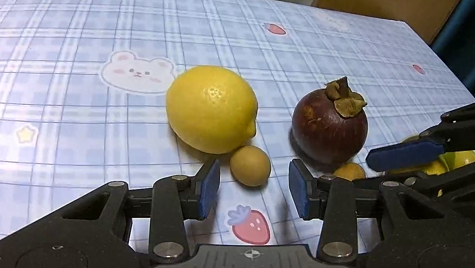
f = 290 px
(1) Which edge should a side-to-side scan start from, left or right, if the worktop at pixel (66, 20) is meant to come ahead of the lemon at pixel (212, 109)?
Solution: left
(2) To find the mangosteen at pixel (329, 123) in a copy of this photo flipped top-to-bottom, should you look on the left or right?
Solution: right
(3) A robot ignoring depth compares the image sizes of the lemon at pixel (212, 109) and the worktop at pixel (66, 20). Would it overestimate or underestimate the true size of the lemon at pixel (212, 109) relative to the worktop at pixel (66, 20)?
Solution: overestimate
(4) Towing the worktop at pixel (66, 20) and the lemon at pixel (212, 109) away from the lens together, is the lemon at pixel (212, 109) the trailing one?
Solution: yes
